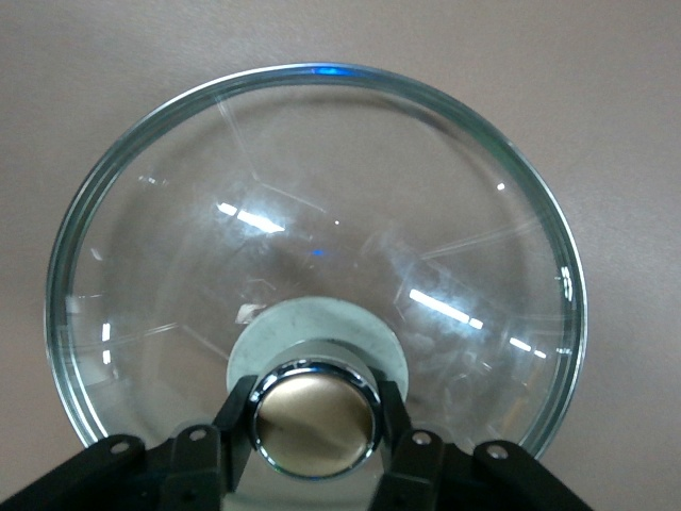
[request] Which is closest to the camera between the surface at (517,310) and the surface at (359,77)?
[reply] It's the surface at (359,77).
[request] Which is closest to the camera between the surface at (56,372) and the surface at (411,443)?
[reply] It's the surface at (411,443).
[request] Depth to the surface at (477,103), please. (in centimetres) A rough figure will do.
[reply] The camera is 19 cm from the surface at (477,103).
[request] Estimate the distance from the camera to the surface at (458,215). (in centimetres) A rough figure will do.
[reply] 19 cm or so.
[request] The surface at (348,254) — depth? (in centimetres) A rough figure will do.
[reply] I'd estimate 20 cm.
